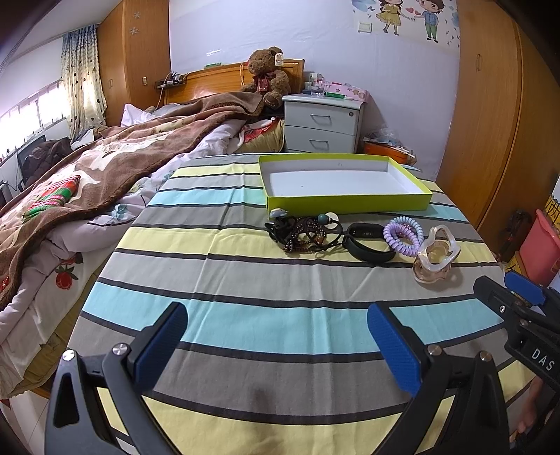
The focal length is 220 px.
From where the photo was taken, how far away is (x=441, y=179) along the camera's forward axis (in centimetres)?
106.5

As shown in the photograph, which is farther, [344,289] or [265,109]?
[265,109]

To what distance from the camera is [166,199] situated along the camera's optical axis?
32.5cm

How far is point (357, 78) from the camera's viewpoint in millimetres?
1043

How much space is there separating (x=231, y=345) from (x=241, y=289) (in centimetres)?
5.7

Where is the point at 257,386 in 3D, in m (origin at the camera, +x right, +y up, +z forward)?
(-0.015, -0.108, 0.133)

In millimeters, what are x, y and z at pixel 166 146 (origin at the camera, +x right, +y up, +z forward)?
(-466, 400, 760)

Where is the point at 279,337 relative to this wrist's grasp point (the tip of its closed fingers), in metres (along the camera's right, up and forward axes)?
(0.002, -0.045, 0.035)

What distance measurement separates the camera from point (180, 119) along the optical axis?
976 millimetres

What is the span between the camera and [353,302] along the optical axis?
7.41 inches

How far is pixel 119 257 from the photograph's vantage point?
8.92 inches

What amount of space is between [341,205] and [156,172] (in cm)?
54.2

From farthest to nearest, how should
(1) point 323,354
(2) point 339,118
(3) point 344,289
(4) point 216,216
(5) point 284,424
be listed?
1. (2) point 339,118
2. (4) point 216,216
3. (3) point 344,289
4. (1) point 323,354
5. (5) point 284,424

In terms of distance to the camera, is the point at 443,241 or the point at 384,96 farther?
the point at 384,96

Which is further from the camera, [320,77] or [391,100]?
[320,77]

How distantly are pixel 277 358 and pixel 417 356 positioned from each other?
11.5 centimetres

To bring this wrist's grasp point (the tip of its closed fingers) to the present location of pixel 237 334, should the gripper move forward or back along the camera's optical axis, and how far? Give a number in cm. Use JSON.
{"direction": "forward", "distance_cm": 3.6}

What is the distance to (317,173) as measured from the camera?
379 millimetres

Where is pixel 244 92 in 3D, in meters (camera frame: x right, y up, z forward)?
(-0.190, 0.871, 1.038)

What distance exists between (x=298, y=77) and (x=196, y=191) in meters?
1.302

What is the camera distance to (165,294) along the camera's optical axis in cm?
19.3

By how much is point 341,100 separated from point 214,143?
29.11 inches

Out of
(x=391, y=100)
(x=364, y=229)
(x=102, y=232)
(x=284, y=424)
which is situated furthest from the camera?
(x=391, y=100)

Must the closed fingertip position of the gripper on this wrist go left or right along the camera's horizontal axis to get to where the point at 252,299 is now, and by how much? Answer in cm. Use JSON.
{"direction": "left", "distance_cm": 2.2}

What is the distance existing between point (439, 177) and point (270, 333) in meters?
1.558

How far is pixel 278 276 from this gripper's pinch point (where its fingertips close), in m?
0.082

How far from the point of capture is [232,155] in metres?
0.456
